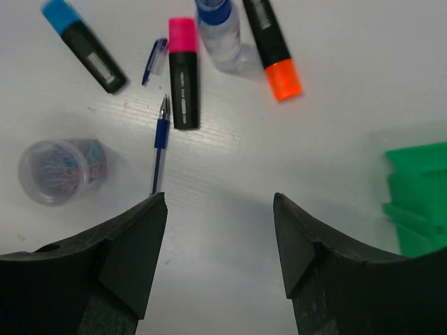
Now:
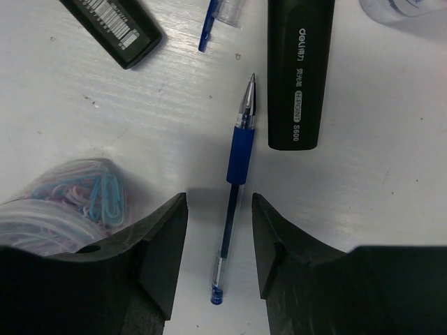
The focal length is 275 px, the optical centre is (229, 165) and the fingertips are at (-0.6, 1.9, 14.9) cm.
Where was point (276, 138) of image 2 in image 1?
[175, 122]
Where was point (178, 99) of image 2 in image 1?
[133, 110]
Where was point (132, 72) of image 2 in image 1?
[112, 95]
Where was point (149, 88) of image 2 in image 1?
[120, 105]
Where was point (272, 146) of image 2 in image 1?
[176, 127]
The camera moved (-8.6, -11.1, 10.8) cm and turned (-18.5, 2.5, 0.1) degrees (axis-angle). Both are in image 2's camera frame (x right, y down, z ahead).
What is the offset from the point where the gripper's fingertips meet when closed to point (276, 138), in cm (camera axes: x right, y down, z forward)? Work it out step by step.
Match in image 1: (175, 122)
Lens distortion: small
With the camera's turn undone = (175, 122) rotated by (18.5, -2.5, -0.1) degrees = (155, 22)
Parallax in x = 155 - 276 = -121 px
Pixels from centre = 155 - 229 = -74 px
Depth = (focal length * move right - pixels from centre * move ahead) / parallax = (275 * (-8.6) - (-74) * 10.8) / (-121) = (-2365 - (-799.2)) / (-121) = -1565.8 / (-121) = 12.9 cm
Right of the camera = (x - centre x) * depth / focal length = (276 - 229) * 12.9 / 275 = 2.2 cm
Down from the camera = (y - centre y) * depth / focal length = (138 - 165) * 12.9 / 275 = -1.3 cm
Offset = (right, down, depth) - fingertips = (2.2, -1.3, 12.9) - (-0.6, 1.9, 14.9) = (2.8, -3.2, -2.0) cm
If I closed now, would that point be between the fingertips? no
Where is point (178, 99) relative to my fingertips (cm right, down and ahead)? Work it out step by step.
Match in image 1: (133, 110)
Lens distortion: small
With the camera's turn undone = (133, 110) rotated by (18.5, -2.5, -0.1) degrees = (105, 6)
Parallax in y = 6 - 99 = -93 px
Pixels from centre = 6 - 165 = -159 px
Depth = (focal length * move down - pixels from centre * move ahead) / parallax = (275 * (-11.1) - (-159) * 10.8) / (-93) = (-3052.5 - (-1717.2)) / (-93) = -1335.3 / (-93) = 14.4 cm
Right of the camera = (x - centre x) * depth / focal length = (178 - 229) * 14.4 / 275 = -2.7 cm
Down from the camera = (y - centre y) * depth / focal length = (99 - 165) * 14.4 / 275 = -3.5 cm
Offset = (right, down, depth) - fingertips = (-2.7, -3.5, 14.4) - (-0.6, 1.9, 14.9) = (-2.1, -5.4, -0.5) cm
If I closed now, would that point be between the fingertips? no
